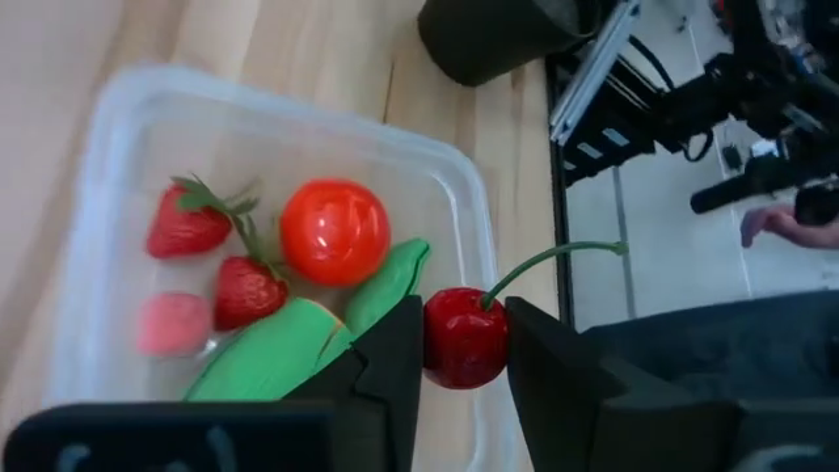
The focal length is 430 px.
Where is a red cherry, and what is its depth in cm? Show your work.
Pixel: (464, 337)
Endpoints: (466, 287), (466, 388)
Size in the image = 388 - 287 = 101 px
True size ≈ 2.4 cm
Distance = focal length * true size / size in the image = 430 * 2.4 / 101 = 10.2 cm
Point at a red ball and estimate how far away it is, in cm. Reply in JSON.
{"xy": [336, 232], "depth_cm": 22.0}
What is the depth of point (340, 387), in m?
0.061
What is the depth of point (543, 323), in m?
0.087
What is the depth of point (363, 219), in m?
0.231
